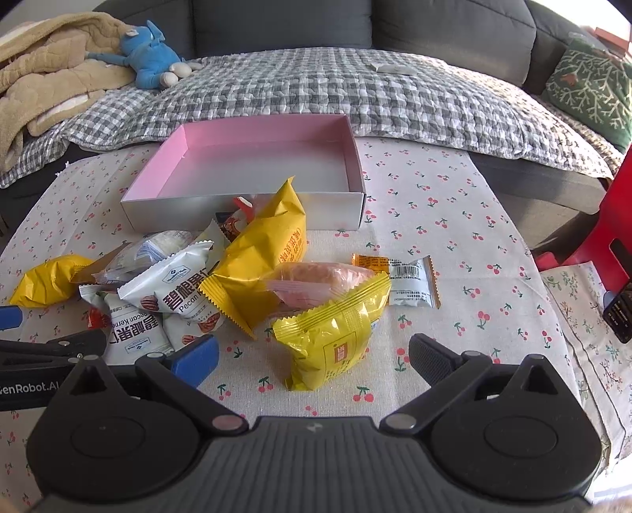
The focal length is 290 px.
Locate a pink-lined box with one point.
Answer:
(329, 209)

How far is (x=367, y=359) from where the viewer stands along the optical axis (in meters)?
0.204

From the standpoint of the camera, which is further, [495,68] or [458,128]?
[495,68]

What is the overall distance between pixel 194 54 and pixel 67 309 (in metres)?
0.893

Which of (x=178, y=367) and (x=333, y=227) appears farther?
(x=333, y=227)

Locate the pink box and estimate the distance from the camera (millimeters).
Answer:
(252, 166), 364 millimeters

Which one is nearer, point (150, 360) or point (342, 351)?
point (150, 360)

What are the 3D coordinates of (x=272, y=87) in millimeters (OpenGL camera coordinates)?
(-68, 304, -423)

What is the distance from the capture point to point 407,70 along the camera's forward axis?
0.436 m

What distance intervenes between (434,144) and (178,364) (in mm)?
467

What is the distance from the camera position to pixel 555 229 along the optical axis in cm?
57.2

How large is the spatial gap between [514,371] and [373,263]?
0.587 feet

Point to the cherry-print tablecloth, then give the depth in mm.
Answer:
(454, 220), 300 mm

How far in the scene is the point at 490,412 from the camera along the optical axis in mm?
53

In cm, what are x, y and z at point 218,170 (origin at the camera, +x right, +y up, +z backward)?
(-12.5, 12.9, -36.1)

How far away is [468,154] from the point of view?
0.410m

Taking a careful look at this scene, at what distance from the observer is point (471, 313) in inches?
8.89

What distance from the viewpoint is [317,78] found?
422 mm

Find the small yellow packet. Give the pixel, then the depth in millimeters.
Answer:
(336,336), 140 millimeters

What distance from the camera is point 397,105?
39.5cm

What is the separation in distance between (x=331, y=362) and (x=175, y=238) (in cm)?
20.2
